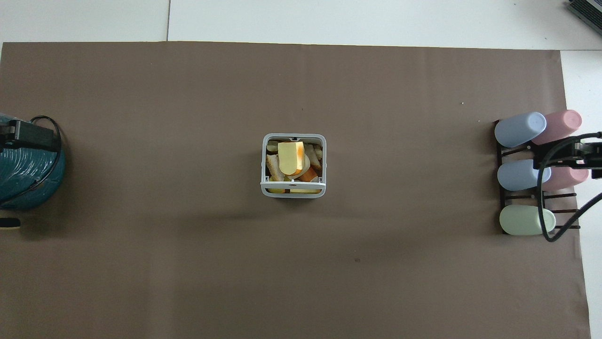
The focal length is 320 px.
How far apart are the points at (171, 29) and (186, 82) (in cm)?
16.9
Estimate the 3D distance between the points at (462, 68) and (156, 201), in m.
0.93
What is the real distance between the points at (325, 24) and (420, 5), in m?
0.29
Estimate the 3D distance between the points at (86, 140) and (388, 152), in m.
0.83
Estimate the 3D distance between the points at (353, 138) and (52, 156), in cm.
78.3
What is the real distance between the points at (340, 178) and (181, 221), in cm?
44.2
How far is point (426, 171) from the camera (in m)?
0.89
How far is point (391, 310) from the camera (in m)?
0.83
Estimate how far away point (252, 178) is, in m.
0.88
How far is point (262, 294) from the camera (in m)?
0.83
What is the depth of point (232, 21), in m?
0.94
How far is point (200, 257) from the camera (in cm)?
84.7
